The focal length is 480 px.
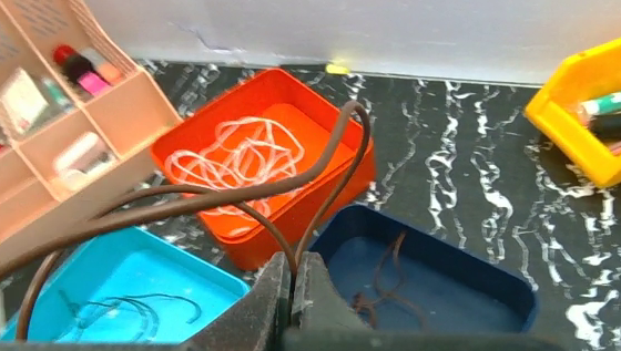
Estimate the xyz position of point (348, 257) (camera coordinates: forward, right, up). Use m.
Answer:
(0.463, 0.038, -0.080)

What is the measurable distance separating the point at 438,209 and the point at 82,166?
0.394m

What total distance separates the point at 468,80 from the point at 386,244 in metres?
0.263

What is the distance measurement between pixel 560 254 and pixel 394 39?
0.331 m

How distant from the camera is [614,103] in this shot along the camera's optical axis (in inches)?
19.98

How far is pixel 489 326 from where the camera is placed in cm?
39.6

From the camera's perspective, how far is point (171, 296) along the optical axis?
0.466 metres

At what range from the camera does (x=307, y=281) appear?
0.112 metres

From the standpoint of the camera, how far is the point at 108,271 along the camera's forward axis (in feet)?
1.614

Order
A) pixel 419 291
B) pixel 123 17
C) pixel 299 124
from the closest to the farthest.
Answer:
pixel 419 291 → pixel 299 124 → pixel 123 17

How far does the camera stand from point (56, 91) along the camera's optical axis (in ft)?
2.257

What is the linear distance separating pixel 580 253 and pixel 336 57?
0.393 metres

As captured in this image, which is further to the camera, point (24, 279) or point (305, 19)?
point (305, 19)

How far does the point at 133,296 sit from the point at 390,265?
0.256 metres

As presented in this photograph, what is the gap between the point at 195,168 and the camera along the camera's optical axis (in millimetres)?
553

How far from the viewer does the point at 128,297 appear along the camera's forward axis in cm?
47.7

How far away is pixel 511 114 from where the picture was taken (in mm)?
550

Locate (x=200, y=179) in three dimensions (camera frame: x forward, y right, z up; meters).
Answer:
(0.545, -0.124, -0.006)

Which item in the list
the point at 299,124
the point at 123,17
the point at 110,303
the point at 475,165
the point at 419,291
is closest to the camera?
the point at 419,291

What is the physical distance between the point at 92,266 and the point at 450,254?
34.2cm

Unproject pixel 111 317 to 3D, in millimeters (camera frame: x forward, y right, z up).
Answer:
(467, -195, -140)

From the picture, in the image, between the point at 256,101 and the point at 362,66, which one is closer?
the point at 256,101

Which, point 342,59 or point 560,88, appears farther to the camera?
point 342,59
